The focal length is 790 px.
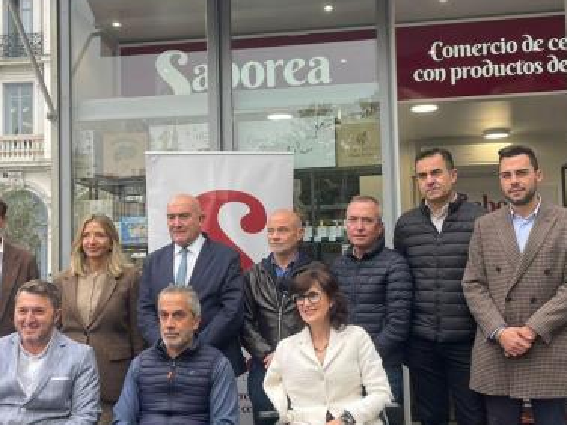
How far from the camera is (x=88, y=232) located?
4024 mm

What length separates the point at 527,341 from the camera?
11.7 ft

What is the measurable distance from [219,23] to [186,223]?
189 cm

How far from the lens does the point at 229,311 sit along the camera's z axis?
12.9ft

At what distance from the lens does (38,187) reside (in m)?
32.6

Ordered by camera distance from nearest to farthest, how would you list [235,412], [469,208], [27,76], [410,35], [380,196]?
[235,412] → [469,208] → [380,196] → [410,35] → [27,76]

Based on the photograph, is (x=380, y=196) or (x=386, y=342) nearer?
(x=386, y=342)

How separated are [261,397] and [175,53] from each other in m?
2.67

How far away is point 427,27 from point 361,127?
5.20ft

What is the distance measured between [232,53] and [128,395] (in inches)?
109

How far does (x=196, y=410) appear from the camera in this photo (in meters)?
3.45

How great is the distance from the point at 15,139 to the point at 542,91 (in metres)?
30.4

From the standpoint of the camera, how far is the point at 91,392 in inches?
139

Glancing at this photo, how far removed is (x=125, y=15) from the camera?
560cm

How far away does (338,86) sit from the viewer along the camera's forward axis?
17.8 feet

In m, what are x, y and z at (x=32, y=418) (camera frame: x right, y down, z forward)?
(-1.11, 0.91, 3.49)

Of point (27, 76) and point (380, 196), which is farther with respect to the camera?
point (27, 76)

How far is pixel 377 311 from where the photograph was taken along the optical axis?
3.91 m

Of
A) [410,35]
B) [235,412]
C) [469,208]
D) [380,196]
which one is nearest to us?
[235,412]

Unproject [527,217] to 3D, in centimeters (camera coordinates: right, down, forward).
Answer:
(115, 2, 379)

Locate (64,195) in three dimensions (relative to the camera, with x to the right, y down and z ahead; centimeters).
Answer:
(-150, -12, 539)

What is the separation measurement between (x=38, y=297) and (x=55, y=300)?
0.09 m

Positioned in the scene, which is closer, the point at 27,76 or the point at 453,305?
the point at 453,305
